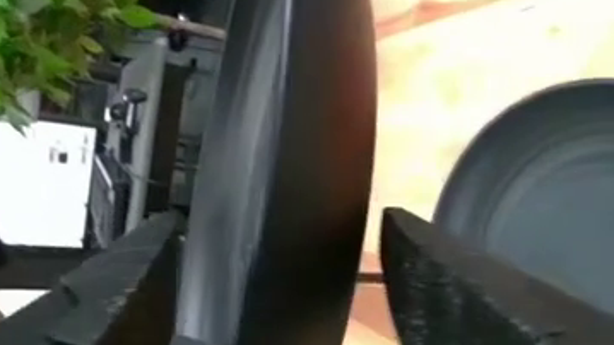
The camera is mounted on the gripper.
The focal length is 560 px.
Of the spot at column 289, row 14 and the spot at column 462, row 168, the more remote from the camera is the spot at column 462, row 168.
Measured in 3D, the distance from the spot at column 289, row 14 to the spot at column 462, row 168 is 0.239 metres.
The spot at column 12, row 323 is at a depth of 0.059 metres.
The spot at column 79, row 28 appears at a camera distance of 0.468 metres.
